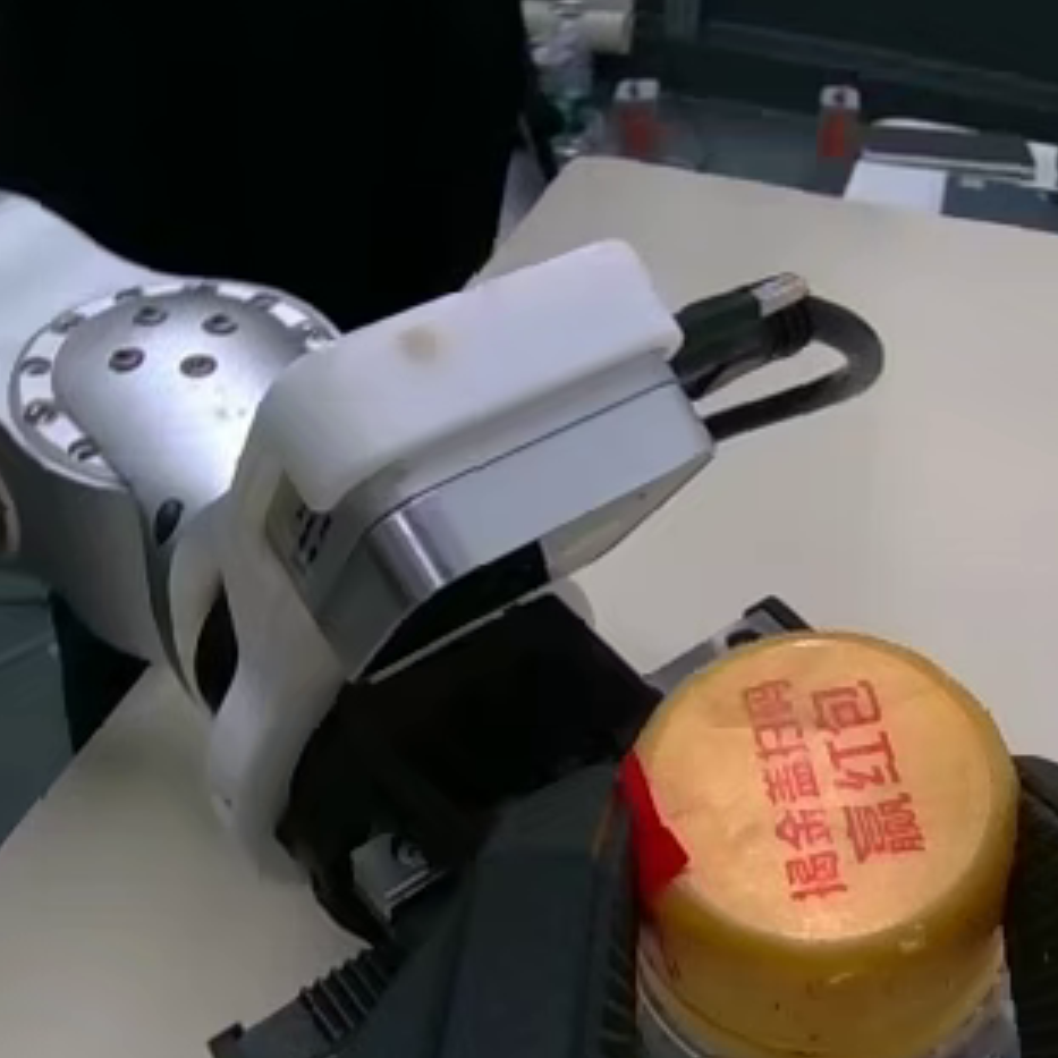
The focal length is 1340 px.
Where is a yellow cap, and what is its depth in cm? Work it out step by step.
Pixel: (835, 784)
Endpoints: (688, 862), (1008, 852)
Span in pixels = √((1008 − 688)² + (862 − 852)²) = 320 px
Real span ≈ 2.1 cm
Depth = focal length × real span ÷ span in pixels = 1340 × 2.1 ÷ 320 = 8.8 cm
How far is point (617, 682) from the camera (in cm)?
20.6
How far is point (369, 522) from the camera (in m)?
0.13
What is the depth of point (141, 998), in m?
0.26
